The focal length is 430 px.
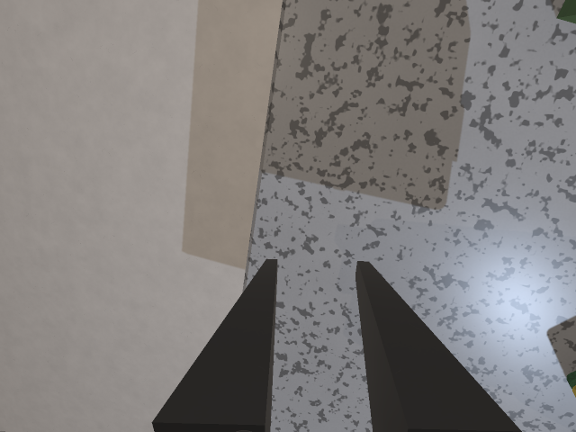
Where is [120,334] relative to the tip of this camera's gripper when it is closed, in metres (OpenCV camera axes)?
(-0.593, 0.393, 1.332)

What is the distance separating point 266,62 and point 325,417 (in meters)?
0.936

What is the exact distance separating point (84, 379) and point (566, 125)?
182.3 centimetres

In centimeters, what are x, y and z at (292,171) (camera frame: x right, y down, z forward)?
(0.2, -1.9, 17.7)

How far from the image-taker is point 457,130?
15.6cm

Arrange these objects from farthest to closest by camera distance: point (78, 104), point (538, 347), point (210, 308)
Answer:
point (210, 308) > point (78, 104) > point (538, 347)

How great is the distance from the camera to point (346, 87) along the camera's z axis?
0.160 metres

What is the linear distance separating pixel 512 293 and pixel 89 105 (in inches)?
48.96

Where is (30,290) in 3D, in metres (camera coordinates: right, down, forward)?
(-0.912, 0.263, 1.507)

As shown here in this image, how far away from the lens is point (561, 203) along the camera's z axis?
15.7cm

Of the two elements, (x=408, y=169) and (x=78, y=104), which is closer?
(x=408, y=169)

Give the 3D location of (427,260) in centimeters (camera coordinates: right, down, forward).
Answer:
(5.8, 1.9, 17.7)

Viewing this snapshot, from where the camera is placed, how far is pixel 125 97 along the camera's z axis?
3.768ft

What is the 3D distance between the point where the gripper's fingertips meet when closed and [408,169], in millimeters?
54

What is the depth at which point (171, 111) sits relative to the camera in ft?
3.710

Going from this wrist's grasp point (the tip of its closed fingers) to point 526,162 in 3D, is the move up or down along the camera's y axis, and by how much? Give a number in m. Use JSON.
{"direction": "up", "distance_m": 0.037}

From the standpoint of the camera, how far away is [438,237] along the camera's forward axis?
6.79 inches

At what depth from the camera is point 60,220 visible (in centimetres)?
135.7

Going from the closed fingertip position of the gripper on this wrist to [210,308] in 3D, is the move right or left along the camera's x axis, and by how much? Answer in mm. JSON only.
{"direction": "left", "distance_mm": 255}

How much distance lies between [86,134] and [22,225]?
43.9 centimetres

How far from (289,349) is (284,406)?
0.123 ft

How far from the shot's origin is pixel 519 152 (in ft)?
0.505

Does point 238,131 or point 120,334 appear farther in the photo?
point 120,334

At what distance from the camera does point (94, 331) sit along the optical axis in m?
1.506

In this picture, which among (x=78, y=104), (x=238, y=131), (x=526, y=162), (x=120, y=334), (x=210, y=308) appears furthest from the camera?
(x=120, y=334)

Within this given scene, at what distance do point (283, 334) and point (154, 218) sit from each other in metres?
1.133
